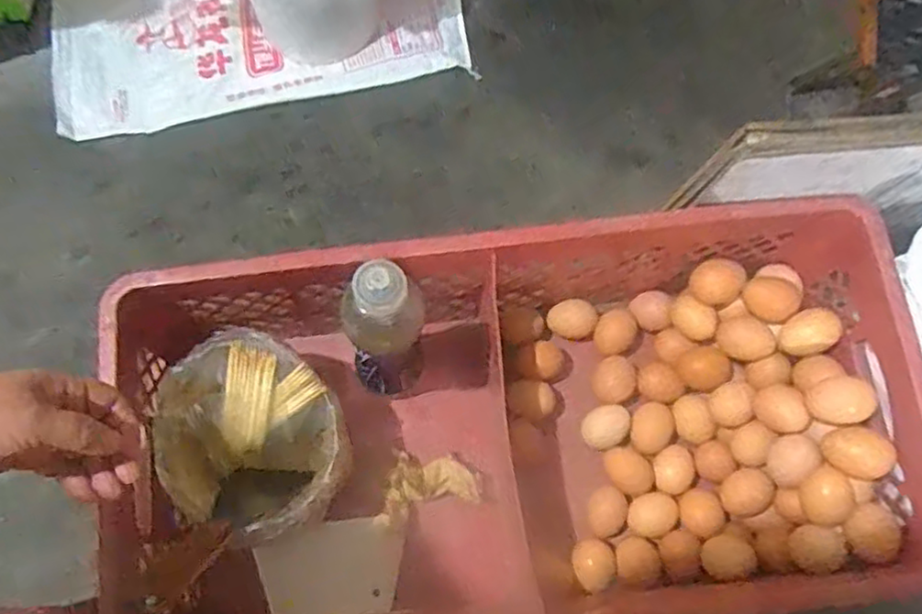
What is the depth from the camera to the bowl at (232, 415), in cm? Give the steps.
Opposite edges: (247, 328), (247, 546)
Real size across the view ≈ 19.9 cm
Size in pixels = 546 - 328 = 218 px
Focal length ≈ 670 px
Depth = focal length × real size / size in pixels = 670 × 19.9 / 218 = 61.2 cm
